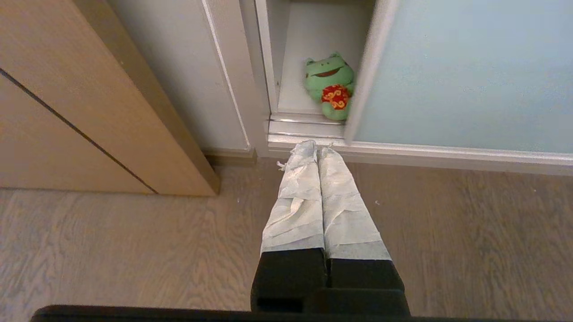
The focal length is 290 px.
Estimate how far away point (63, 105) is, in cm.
39.1
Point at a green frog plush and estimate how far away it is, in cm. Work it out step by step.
Pixel: (329, 84)
Edge pixels: (325, 117), (331, 54)
Size in pixels = √((331 − 325)² + (117 − 54)²) = 63 px
Real size ≈ 17.0 cm
Depth = focal length × real size / size in pixels = 290 × 17.0 / 63 = 78.3 cm
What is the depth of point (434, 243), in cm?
69.8
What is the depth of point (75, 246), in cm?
71.5
